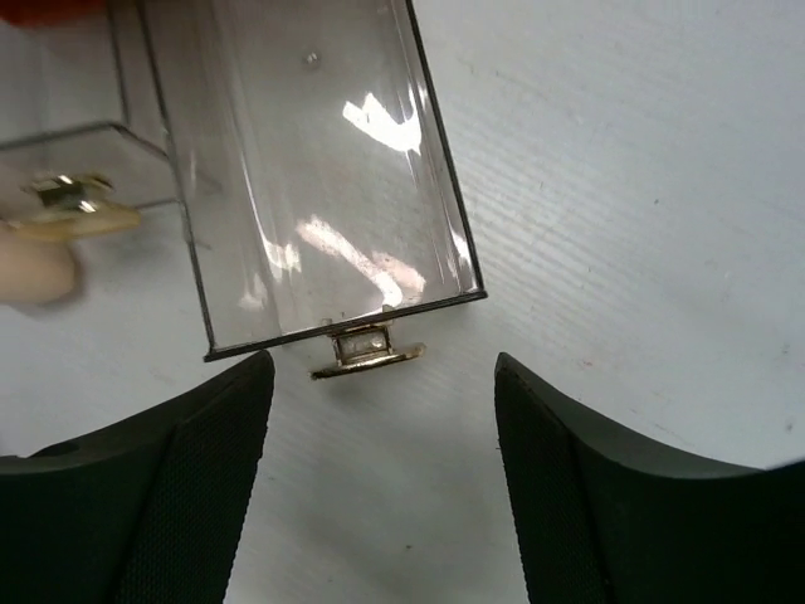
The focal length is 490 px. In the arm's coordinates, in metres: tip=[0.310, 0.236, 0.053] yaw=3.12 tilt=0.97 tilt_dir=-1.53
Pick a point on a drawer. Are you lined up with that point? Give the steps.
Drawer: pixel (315, 164)
Spot straight below the gripper: (397, 360)
Offset right in the picture ≈ -0.035 m
Offset up in the picture ≈ 0.079 m
Picture right, in the arm's axes = (cos(yaw), sin(yaw)) = (cos(3.12), sin(3.12)) = (-1.000, 0.022)
Picture up, in the arm's axes = (-sin(yaw), cos(yaw)) = (-0.022, -1.000)
Move = offset right × picture right + offset up × picture up = -0.035 × (-1.000, 0.022) + 0.079 × (-0.022, -1.000) = (0.033, -0.080) m
Target = tip + move = (0.310, 0.236) + (0.033, -0.080) = (0.343, 0.156) m
Distance to move = √(0.033² + (-0.080)²) = 0.087 m
Lined up (within 0.02 m)? 0.087 ≥ 0.02, so no
